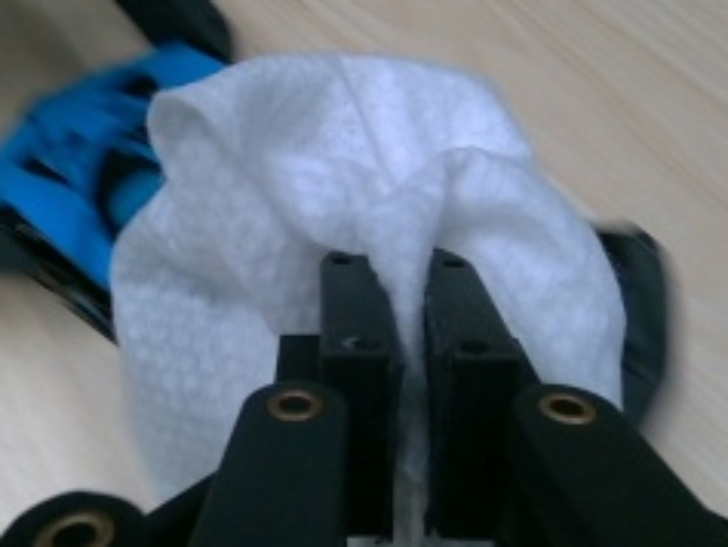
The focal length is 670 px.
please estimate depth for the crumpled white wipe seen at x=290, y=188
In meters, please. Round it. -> 0.11 m
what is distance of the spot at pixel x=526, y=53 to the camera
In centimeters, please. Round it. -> 20 cm
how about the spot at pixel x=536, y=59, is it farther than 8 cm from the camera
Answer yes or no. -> yes
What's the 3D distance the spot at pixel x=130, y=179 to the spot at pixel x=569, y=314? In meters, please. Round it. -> 0.09 m
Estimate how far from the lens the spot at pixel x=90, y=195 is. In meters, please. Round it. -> 0.14 m
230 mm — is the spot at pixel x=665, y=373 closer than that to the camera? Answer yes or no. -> yes
